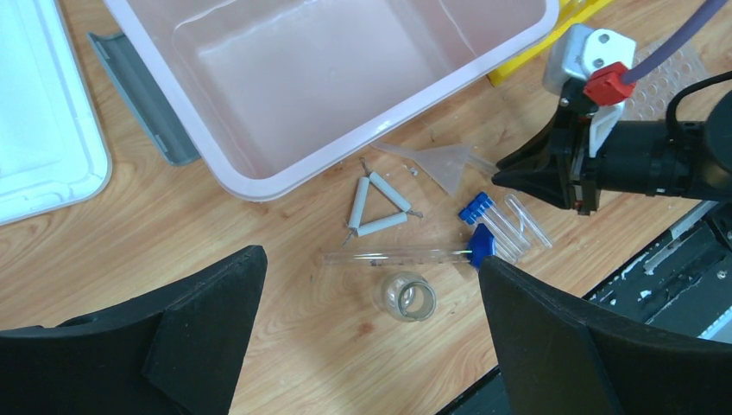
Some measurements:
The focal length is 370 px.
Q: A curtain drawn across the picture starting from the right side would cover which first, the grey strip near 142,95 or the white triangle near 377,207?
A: The white triangle
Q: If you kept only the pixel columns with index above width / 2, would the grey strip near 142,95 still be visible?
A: No
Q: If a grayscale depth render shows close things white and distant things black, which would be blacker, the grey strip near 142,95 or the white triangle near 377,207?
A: The white triangle
